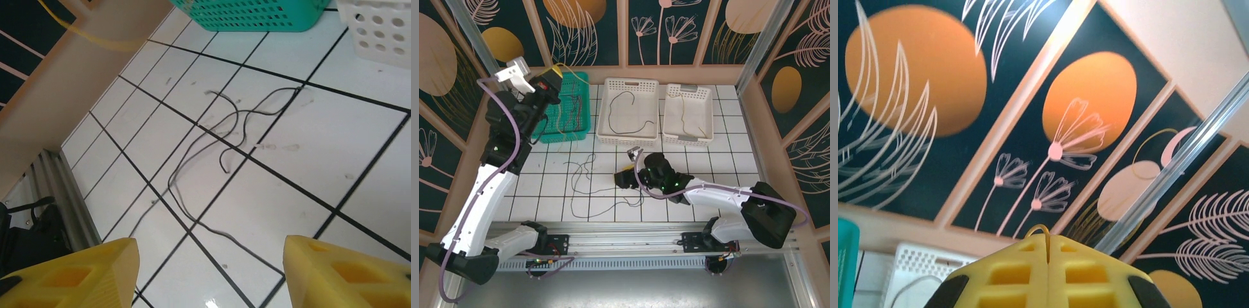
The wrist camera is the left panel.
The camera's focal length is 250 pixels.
closest between pixel (191, 222) and pixel (40, 183): Pixel (191, 222).
pixel (404, 70) camera depth: 216mm.
closer one (pixel (275, 286), pixel (303, 244)): Pixel (303, 244).
